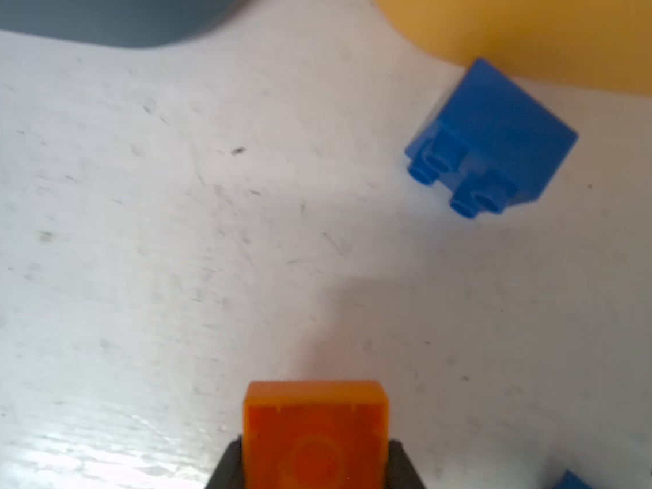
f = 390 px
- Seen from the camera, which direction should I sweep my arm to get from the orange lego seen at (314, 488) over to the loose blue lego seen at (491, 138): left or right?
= right
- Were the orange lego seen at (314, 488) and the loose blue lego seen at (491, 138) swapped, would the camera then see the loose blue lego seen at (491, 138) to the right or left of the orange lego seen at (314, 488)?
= left
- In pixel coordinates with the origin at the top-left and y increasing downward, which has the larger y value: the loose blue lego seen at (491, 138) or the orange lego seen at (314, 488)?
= the orange lego
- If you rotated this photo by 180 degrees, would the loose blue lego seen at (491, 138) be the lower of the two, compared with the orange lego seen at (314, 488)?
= yes
